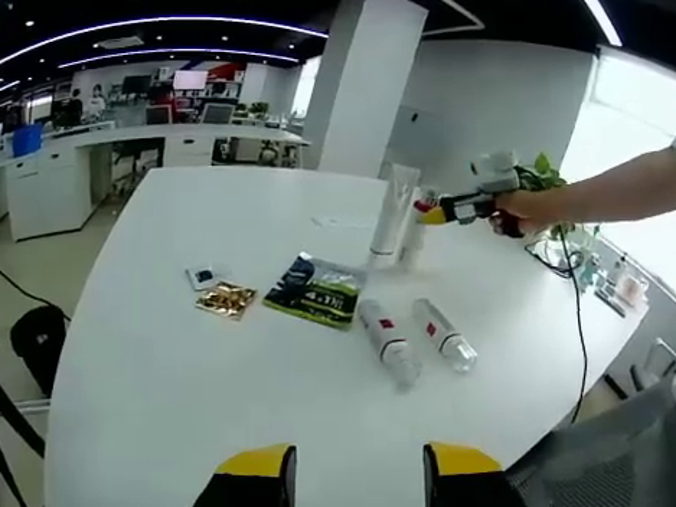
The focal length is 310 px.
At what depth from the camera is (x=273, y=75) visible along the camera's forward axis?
5.313 metres

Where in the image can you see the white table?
[167, 404]

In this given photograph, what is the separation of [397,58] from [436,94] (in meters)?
0.830

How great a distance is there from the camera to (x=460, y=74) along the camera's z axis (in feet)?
9.319

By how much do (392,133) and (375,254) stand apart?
11.959 ft

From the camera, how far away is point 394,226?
0.496 metres

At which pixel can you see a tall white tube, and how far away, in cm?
(394,212), 48.4 cm

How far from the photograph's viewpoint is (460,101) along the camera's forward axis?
9.441ft

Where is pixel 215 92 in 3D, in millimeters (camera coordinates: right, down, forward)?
(-1957, -2660, 4139)

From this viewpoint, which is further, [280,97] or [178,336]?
[280,97]

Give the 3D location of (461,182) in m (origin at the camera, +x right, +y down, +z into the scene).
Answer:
(1.265, -0.782, 2.939)

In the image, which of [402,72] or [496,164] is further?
[402,72]

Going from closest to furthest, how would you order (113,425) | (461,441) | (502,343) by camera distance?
(113,425), (461,441), (502,343)

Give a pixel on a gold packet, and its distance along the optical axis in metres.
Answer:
(225, 298), 0.368 metres

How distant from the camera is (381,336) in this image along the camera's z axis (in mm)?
330

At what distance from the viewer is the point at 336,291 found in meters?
0.429

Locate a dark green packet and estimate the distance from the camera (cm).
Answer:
(314, 290), 42.3 cm

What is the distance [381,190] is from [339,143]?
1898 mm

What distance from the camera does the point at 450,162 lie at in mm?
3054

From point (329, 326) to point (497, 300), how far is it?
1.212 ft

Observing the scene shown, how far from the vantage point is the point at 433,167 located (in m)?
3.256
